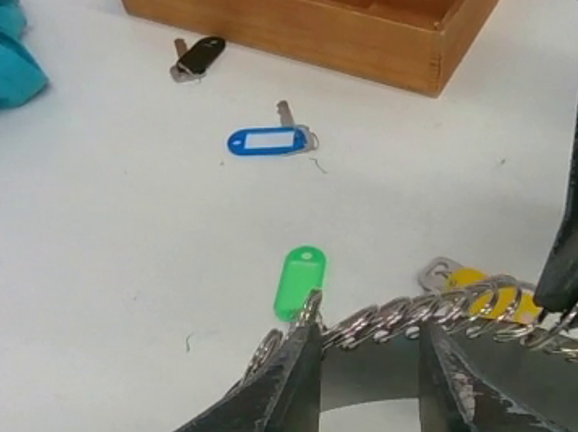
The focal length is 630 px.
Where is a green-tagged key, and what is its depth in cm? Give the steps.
Position in the image: (305, 264)
Edge pixels: (280, 279), (320, 289)
Size in pixels = sqrt((320 - 280)^2 + (289 - 279)^2) = 41 px
Physical size: about 2.2 cm
Depth = focal length * physical size / size in pixels = 630 * 2.2 / 41 = 33.8 cm
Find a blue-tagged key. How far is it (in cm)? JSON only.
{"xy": [287, 139], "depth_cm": 39.0}
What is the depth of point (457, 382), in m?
0.10
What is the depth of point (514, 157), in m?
0.38
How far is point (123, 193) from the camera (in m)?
0.37
